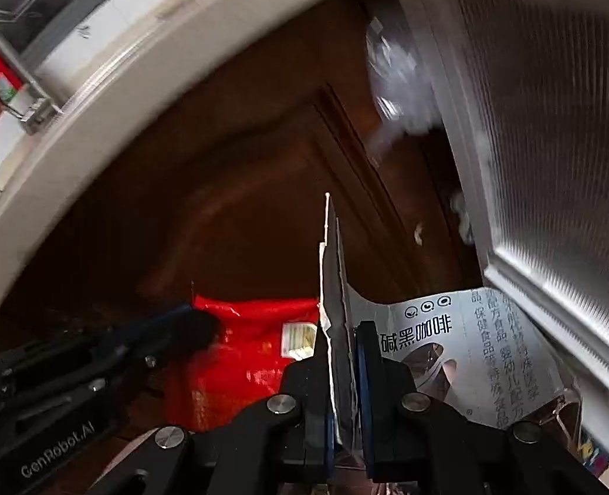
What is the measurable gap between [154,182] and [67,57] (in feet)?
2.00

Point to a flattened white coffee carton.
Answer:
[474,353]

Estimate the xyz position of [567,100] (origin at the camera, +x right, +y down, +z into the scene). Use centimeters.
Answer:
(13.5, -7.7, 14.2)

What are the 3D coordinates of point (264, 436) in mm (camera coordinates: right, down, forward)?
(-9, 39, 68)

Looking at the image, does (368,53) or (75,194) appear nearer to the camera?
(75,194)

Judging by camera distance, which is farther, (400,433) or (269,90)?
(269,90)

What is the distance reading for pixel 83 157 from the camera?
184 mm

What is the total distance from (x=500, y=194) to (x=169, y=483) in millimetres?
324

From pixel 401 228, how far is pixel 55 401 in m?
0.36

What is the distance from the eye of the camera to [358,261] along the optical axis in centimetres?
39.3

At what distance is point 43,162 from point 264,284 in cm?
22.9

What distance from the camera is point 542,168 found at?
0.692 ft

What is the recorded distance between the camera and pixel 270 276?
13.62 inches

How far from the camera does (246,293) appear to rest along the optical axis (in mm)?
344

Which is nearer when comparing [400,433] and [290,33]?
[400,433]

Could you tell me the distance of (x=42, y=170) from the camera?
174 millimetres

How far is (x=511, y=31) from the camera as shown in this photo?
137mm

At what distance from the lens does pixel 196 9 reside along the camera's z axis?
171mm
